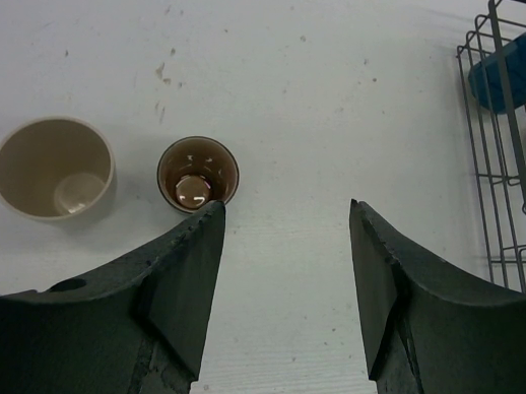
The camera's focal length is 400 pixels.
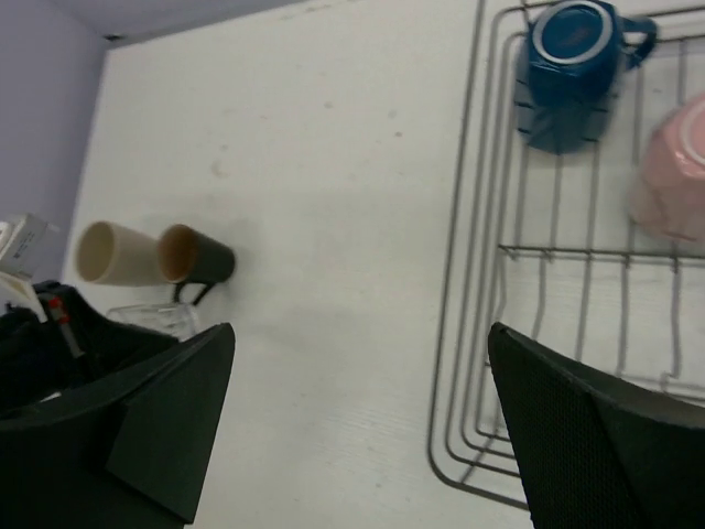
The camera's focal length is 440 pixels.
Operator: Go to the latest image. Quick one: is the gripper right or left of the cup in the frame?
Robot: left
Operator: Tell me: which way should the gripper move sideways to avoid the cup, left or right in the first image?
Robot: right
